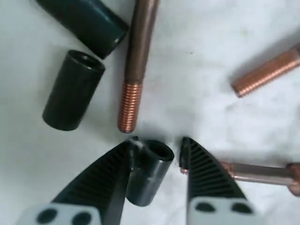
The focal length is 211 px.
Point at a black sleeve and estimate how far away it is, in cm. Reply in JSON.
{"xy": [149, 174], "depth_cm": 11.8}
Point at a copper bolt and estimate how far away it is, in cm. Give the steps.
Position in the image: (138, 65)
Edge pixels: (126, 63), (146, 67)
Size in pixels = √((146 − 126)² + (67 − 63)²) = 20 px
Actual size ≈ 1.0 cm
Depth = focal length × actual size / size in pixels = 211 × 1.0 / 20 = 10.6 cm
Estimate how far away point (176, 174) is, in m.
0.14
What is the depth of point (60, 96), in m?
0.10
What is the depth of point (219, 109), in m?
0.12
